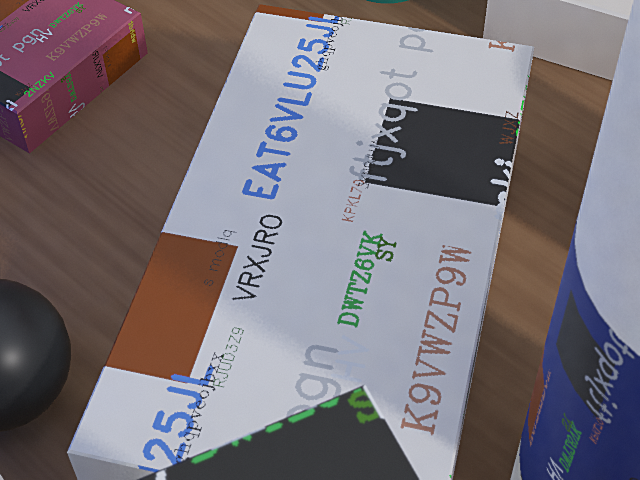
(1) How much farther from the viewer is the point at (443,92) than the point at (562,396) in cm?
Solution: 14
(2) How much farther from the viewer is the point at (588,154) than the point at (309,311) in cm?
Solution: 13
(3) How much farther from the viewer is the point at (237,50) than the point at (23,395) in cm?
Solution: 16
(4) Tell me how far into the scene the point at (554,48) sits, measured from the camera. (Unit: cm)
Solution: 55
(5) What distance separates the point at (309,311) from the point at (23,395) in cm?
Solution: 11
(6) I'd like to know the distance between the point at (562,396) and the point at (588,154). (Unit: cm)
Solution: 23
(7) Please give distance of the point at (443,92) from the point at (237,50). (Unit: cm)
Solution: 15
